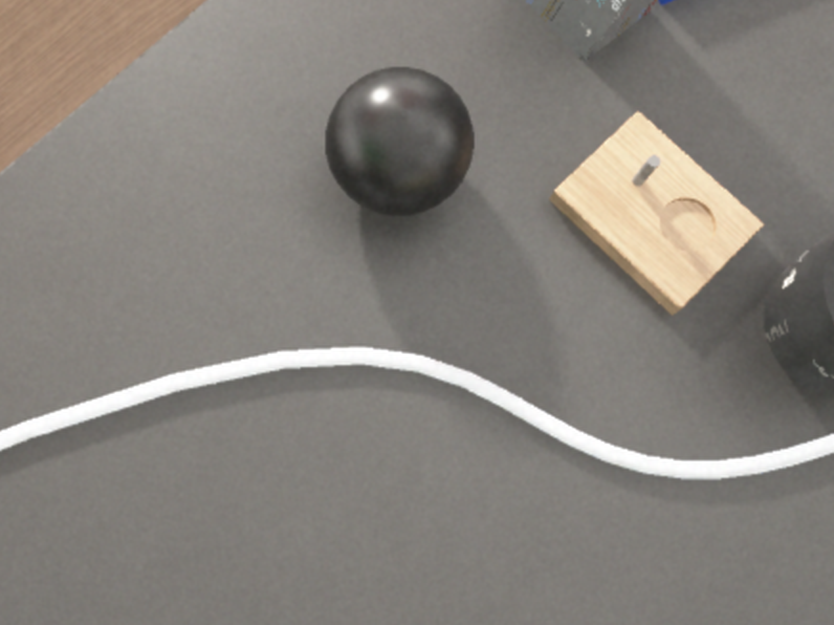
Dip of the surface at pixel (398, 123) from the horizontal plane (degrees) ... 9 deg
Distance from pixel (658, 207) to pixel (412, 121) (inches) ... 4.3 inches
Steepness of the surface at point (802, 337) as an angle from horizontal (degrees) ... 88 deg
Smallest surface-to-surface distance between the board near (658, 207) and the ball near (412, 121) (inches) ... 1.5 inches
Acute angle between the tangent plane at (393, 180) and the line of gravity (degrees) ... 37 deg
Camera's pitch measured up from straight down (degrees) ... 14 deg
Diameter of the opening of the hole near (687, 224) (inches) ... 0.9 inches
